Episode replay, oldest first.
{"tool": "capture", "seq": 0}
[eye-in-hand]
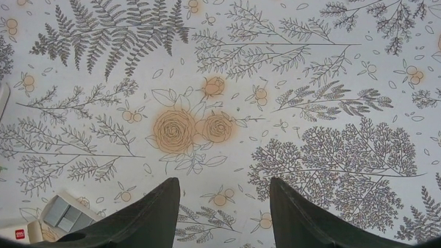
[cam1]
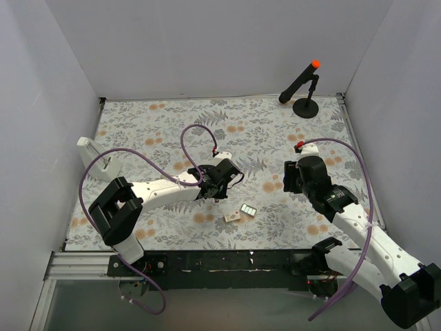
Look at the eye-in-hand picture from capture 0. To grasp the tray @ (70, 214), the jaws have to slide left.
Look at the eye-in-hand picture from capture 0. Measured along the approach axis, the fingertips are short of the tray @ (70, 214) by 4.1 centimeters.
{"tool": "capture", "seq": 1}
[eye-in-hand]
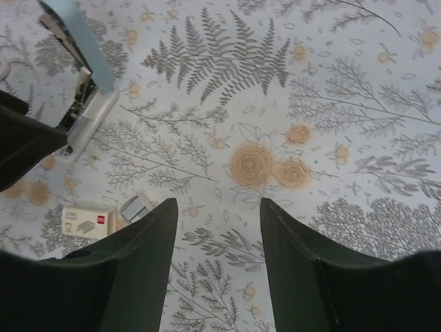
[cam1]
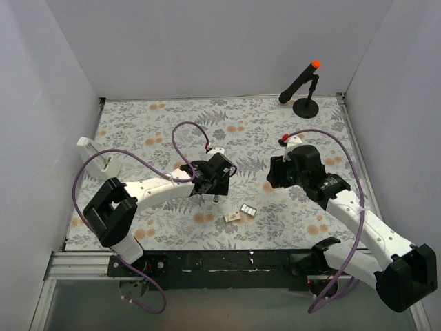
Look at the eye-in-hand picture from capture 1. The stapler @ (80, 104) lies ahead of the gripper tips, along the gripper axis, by 14.6 centimeters.
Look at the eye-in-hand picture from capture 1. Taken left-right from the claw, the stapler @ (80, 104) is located 14.3 centimeters to the left.
